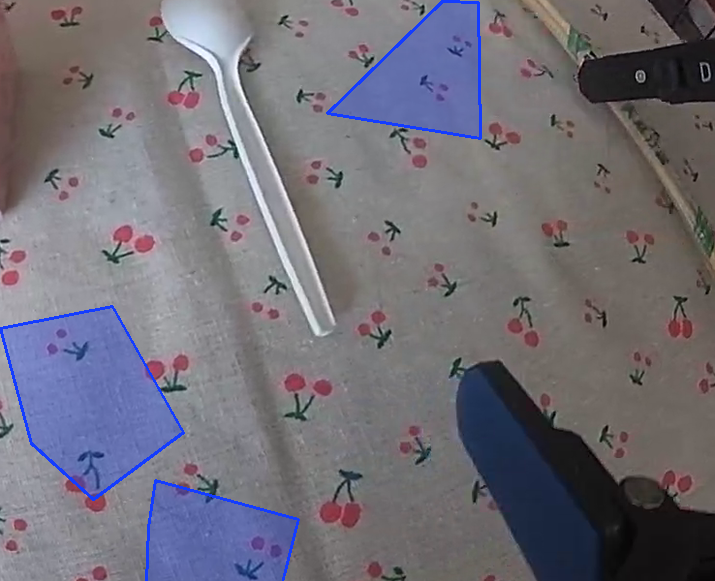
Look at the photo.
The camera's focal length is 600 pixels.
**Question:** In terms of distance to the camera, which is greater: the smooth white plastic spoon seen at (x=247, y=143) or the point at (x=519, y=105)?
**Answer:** The point at (x=519, y=105)

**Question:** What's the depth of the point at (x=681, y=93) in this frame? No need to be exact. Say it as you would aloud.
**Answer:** Sixteen centimetres

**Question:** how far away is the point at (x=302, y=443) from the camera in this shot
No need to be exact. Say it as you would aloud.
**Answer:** Seventeen centimetres

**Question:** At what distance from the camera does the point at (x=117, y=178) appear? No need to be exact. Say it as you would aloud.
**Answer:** Nineteen centimetres

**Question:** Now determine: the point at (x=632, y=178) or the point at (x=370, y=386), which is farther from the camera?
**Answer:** The point at (x=632, y=178)

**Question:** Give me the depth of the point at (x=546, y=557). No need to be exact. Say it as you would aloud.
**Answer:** Eight centimetres

